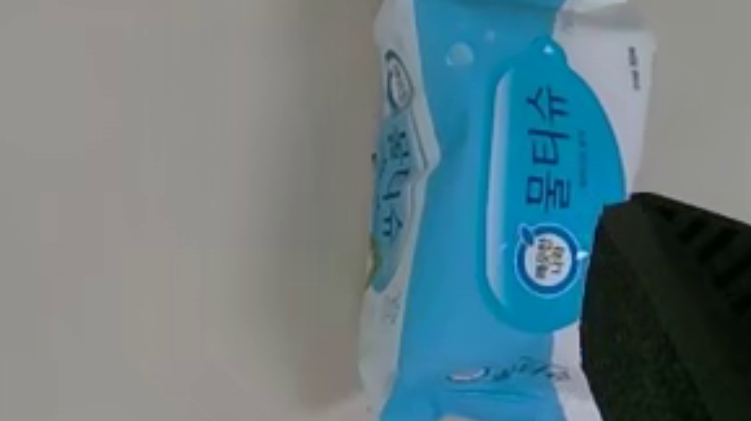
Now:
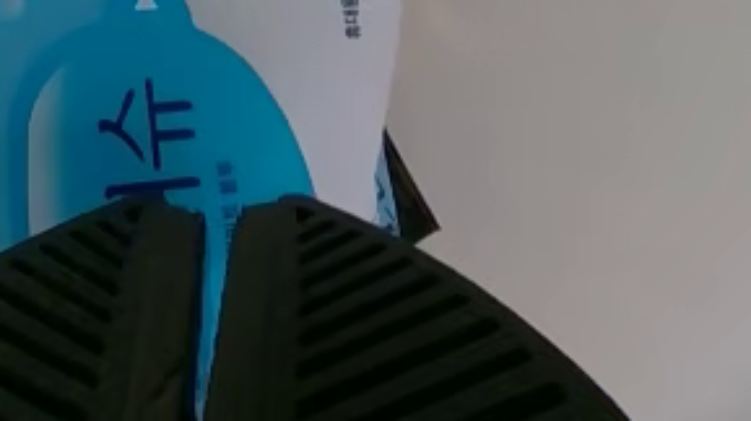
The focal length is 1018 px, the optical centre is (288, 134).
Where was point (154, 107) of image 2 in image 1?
[551, 98]
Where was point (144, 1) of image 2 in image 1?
[548, 48]
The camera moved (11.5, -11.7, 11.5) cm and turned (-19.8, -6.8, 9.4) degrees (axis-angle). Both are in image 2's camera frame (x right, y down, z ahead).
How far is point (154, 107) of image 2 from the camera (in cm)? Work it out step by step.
Same point in image 1: (551, 98)
Lens distortion: small
With the camera's turn undone = (551, 98) rotated by (19.8, 6.8, -9.4) degrees = (672, -343)
Shift in x = 672 - 154 = 518 px
Pixels from centre = 672 - 288 = 384 px
Depth = (focal length * move right - pixels from centre * move ahead) / shift = (1018 * 11.5 - 384 * 11.5) / 518 = (11707 - 4416) / 518 = 7291 / 518 = 14.1 cm
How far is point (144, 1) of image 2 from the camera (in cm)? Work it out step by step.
Same point in image 1: (548, 48)
Lens distortion: small
With the camera's turn undone = (548, 48) rotated by (19.8, 6.8, -9.4) degrees = (666, -404)
Shift in x = 666 - 144 = 522 px
Pixels from centre = 666 - 288 = 378 px
Depth = (focal length * move right - pixels from centre * move ahead) / shift = (1018 * 11.5 - 378 * 11.5) / 522 = (11707 - 4347) / 522 = 7360 / 522 = 14.1 cm
